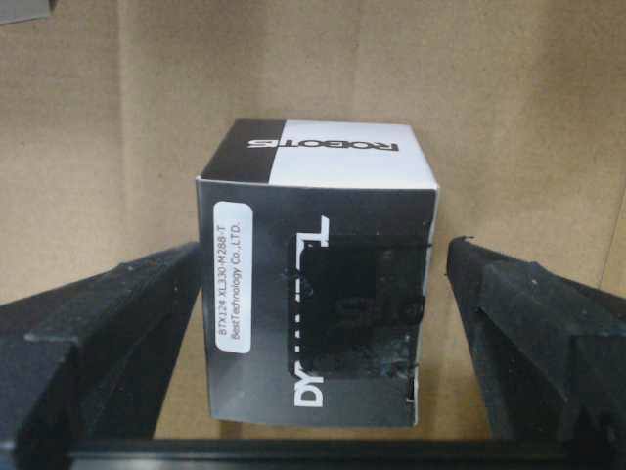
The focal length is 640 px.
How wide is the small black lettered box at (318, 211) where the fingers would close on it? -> 1.8 in
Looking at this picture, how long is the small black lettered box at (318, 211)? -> 3.0 in
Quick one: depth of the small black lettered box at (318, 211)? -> 4.9 in
